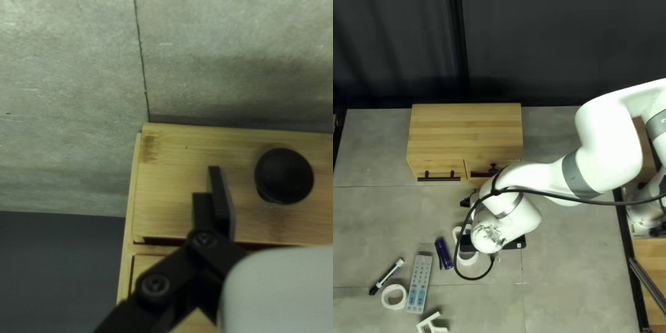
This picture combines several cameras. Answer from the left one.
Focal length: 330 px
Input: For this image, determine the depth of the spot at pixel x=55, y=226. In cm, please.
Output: 52.9 cm.
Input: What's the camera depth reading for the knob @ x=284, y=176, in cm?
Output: 18.6 cm.
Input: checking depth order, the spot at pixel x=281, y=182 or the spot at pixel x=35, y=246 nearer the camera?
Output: The spot at pixel x=281, y=182.
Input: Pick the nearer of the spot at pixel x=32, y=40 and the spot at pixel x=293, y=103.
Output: The spot at pixel x=32, y=40.
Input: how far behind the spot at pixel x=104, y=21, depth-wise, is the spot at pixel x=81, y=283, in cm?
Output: 36.3 cm.
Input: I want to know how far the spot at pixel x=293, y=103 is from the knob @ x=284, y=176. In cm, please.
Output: 4.3 cm.
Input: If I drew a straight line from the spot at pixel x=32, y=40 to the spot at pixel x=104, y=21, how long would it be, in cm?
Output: 4.0 cm.
